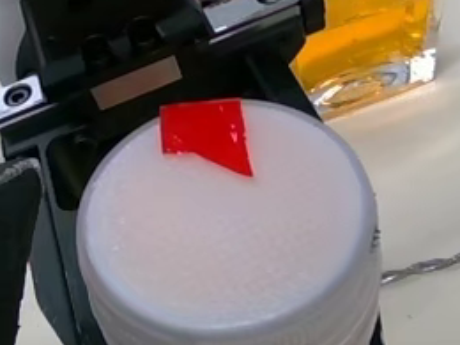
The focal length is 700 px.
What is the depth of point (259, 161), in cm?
8.9
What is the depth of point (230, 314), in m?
0.07
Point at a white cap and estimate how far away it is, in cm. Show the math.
Position in the image: (232, 283)
Opposite edges: (91, 296), (374, 237)
Apparent span = √((374 - 91)² + (296 - 237)²) = 289 px
True span ≈ 3.3 cm
Depth = focal length · true span / apparent span = 700 · 3.3 / 289 = 8.0 cm
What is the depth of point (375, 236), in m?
0.08
